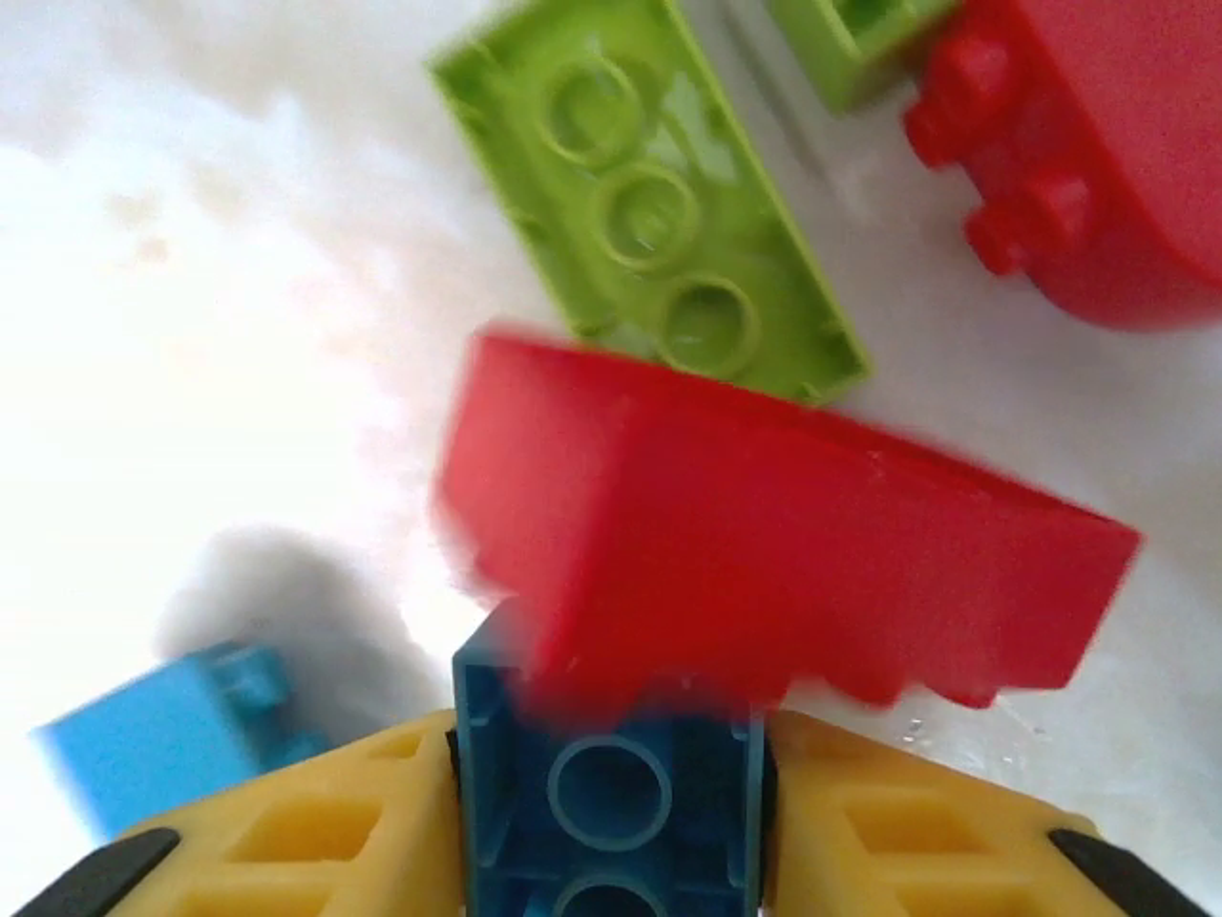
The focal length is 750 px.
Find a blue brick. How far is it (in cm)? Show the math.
Location: (634, 822)
Endpoints: (461, 766), (762, 766)
Span in pixels = 762 - 461 = 301 px
Real span ≈ 3.0 cm
Depth = focal length * real span / span in pixels = 750 * 3.0 / 301 = 7.5 cm
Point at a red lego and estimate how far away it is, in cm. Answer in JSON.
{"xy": [1079, 109], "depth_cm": 7.0}
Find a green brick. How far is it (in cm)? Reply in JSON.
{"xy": [659, 234], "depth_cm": 9.9}
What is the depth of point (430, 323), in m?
0.116
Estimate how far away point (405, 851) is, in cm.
6.1
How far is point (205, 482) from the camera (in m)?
0.126
